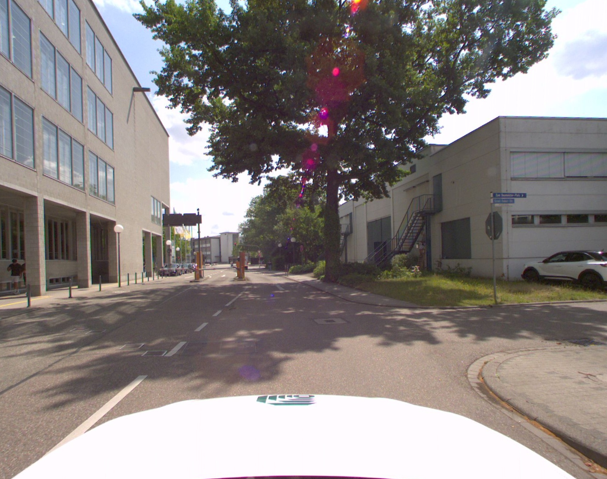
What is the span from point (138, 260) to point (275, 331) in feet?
95.4

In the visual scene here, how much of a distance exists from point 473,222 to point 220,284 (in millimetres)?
14740

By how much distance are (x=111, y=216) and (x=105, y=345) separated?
75.2 feet

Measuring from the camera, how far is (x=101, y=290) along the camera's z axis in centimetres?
1883

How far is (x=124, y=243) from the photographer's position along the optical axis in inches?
1128

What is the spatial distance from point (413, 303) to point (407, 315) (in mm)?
2409

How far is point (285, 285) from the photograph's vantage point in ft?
63.0

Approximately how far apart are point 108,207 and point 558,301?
26.6 m

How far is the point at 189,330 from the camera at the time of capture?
7.47 m

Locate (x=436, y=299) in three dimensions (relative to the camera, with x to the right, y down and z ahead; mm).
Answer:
(4291, 1963, 11844)

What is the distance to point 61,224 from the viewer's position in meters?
24.6

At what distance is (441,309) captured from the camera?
10.1 m

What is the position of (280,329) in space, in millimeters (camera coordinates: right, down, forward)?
(-521, 1915, 7492)

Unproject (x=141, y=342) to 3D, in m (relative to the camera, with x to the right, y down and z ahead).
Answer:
(-3.05, 1.91, 6.35)

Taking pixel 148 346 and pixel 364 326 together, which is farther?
pixel 364 326

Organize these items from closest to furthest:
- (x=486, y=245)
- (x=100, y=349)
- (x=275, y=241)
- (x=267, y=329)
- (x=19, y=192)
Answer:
1. (x=100, y=349)
2. (x=267, y=329)
3. (x=19, y=192)
4. (x=486, y=245)
5. (x=275, y=241)

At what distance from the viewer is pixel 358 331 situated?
7285 millimetres

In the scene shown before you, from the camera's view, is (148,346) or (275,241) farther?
(275,241)

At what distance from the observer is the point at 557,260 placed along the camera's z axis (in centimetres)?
1502

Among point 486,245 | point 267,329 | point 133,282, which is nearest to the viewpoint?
point 267,329

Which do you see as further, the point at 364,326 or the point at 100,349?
the point at 364,326

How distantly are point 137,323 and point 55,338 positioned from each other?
1.83 m

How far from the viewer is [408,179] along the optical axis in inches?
1080
